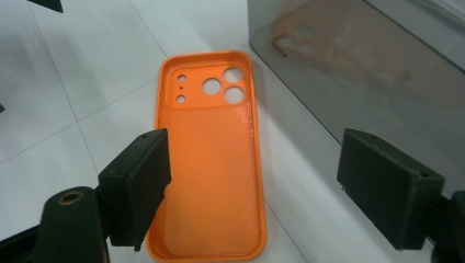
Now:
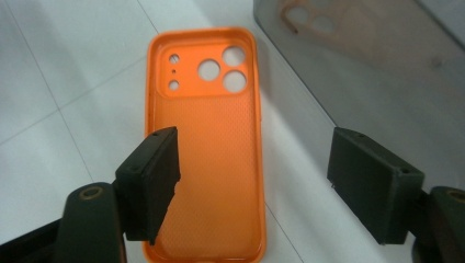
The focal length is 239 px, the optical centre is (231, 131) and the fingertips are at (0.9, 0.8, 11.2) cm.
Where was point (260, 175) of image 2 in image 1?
[258, 173]
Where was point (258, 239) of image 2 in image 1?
[258, 235]
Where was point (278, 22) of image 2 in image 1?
[269, 48]
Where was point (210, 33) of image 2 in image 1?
[212, 56]
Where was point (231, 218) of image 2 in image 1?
[232, 216]
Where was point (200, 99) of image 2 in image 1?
[203, 109]
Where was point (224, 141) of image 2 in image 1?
[225, 145]
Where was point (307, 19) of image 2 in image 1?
[294, 45]
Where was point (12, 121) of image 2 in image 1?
[35, 132]
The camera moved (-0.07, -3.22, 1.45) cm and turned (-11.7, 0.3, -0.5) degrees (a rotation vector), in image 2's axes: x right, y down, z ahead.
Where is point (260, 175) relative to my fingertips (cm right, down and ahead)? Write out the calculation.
Same point in image 1: (258, 173)
Lens distortion: small
Without the rotation = (258, 173) rotated by (11.7, -0.3, 0.5) degrees = (256, 124)
Disparity in y = 124 - 175 = -51 px
Pixels from centre = 124 - 131 = -7 px
Depth = (focal length · move down - pixels from centre · move ahead) / disparity = (239 · (-3.22) - (-7) · 1.45) / (-51) = (-769.58 - (-10.15)) / (-51) = -759.43 / (-51) = 14.9 cm
Right of the camera = (x - centre x) · depth / focal length = (260 - 231) · 14.9 / 239 = 1.8 cm
Down from the camera = (y - centre y) · depth / focal length = (175 - 131) · 14.9 / 239 = 2.7 cm
Offset = (right, down, depth) - fingertips = (1.8, 2.7, 14.9) - (0.9, 0.8, 11.2) = (0.9, 1.9, 3.7) cm
Would closing now pinch that exact spot? no
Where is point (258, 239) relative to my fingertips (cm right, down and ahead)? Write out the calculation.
Same point in image 1: (258, 235)
Lens distortion: small
Without the rotation = (258, 235) rotated by (11.7, -0.3, 0.5) degrees = (254, 181)
Disparity in y = 181 - 239 = -58 px
Pixels from centre = 181 - 131 = 50 px
Depth = (focal length · move down - pixels from centre · move ahead) / disparity = (239 · (-3.22) - 50 · 1.45) / (-58) = (-769.58 - 72.5) / (-58) = -842.08 / (-58) = 14.5 cm
Right of the camera = (x - centre x) · depth / focal length = (258 - 231) · 14.5 / 239 = 1.6 cm
Down from the camera = (y - centre y) · depth / focal length = (239 - 131) · 14.5 / 239 = 6.6 cm
Offset = (right, down, depth) - fingertips = (1.6, 6.6, 14.5) - (0.9, 0.8, 11.2) = (0.7, 5.8, 3.3) cm
Would closing now pinch that exact spot? no
